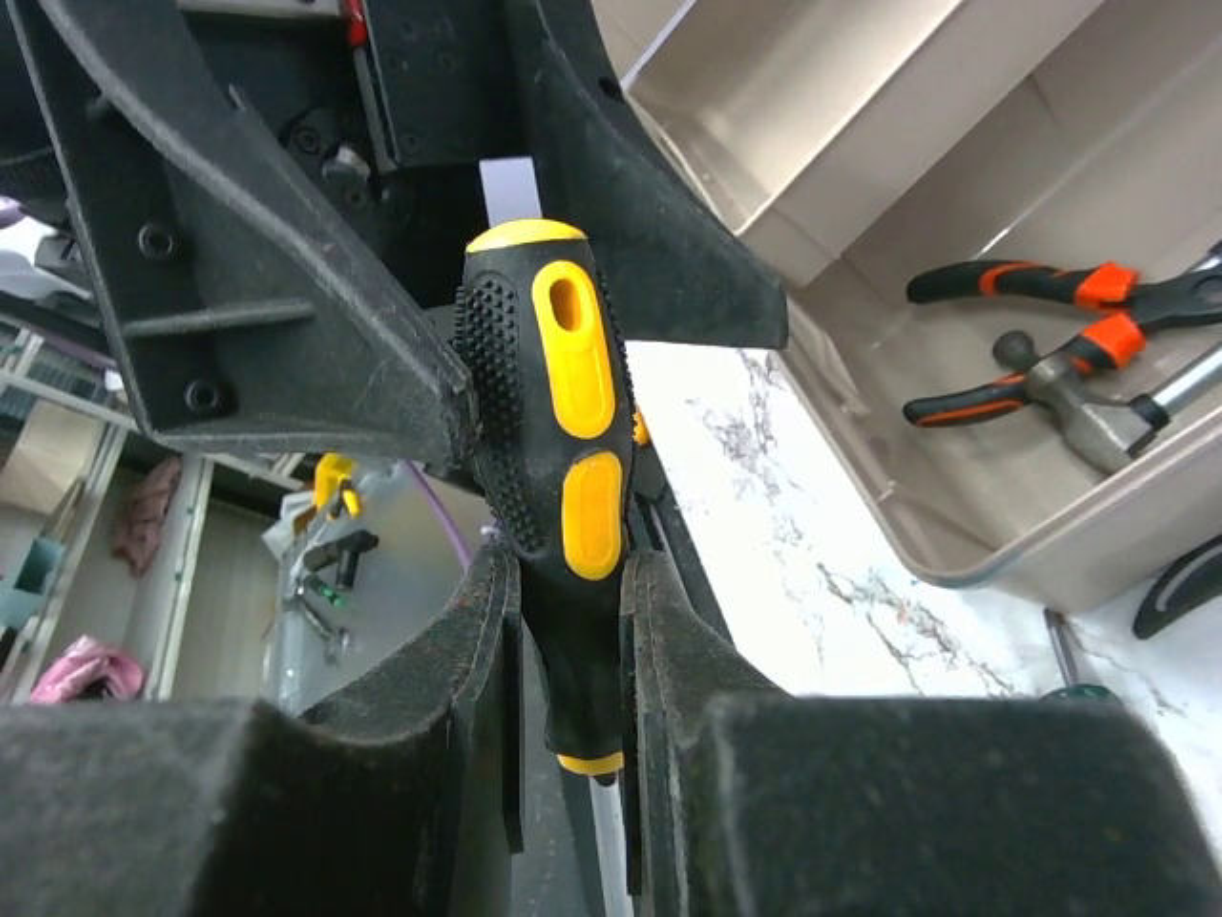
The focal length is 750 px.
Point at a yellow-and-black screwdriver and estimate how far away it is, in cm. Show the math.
Position in the image: (537, 335)
Opposite edges: (517, 222), (614, 772)
Apparent size = √((614 - 517)² + (772 - 222)²) = 558 px
Actual size ≈ 9.5 cm
Distance from the camera = focal length × actual size / apparent size = 750 × 9.5 / 558 = 12.8 cm
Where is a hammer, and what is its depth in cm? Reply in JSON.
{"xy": [1110, 430], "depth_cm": 27.9}
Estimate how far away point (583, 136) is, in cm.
18.3
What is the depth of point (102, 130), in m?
0.132
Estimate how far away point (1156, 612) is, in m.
0.275
